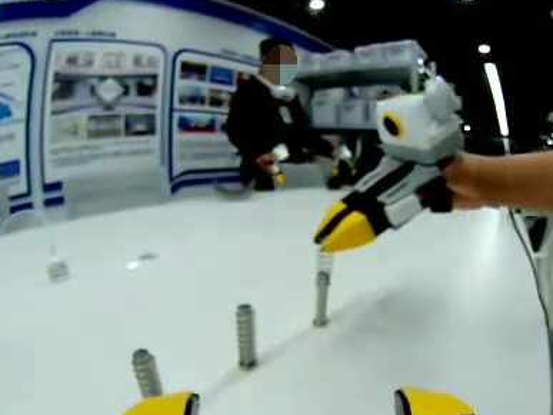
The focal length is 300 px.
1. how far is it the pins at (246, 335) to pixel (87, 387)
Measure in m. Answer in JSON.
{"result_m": 0.146}
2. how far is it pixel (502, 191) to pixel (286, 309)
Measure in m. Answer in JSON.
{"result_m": 0.274}
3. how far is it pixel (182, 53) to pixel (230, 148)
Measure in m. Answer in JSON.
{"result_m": 0.963}
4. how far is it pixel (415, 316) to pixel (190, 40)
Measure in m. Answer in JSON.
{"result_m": 2.603}
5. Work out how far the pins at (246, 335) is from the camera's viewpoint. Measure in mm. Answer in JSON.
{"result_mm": 222}
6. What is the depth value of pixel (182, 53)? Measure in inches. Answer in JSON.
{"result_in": 86.0}
